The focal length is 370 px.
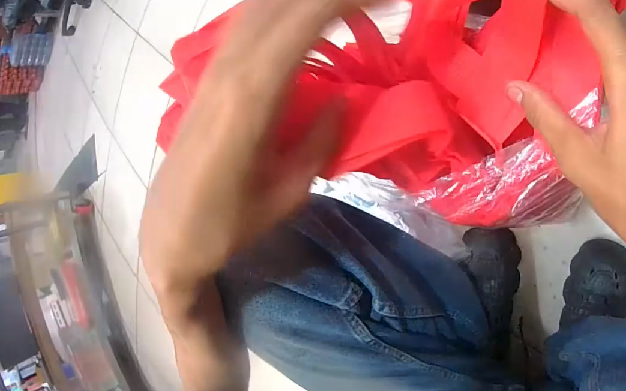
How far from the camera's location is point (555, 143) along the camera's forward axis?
158 mm

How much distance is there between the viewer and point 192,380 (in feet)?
0.953

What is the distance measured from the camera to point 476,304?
420mm

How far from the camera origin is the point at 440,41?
20.1 centimetres

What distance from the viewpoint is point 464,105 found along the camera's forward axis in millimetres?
215

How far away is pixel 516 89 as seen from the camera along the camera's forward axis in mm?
180

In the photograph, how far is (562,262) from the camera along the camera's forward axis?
0.455 meters

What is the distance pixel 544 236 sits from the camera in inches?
18.68

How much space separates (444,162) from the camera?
227mm
